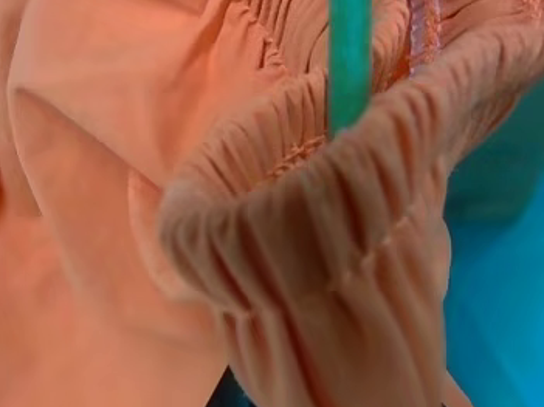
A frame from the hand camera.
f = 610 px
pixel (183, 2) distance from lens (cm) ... 11
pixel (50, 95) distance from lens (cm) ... 11
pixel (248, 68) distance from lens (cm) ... 10
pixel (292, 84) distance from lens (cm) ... 7
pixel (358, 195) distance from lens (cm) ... 6
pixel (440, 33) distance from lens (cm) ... 8
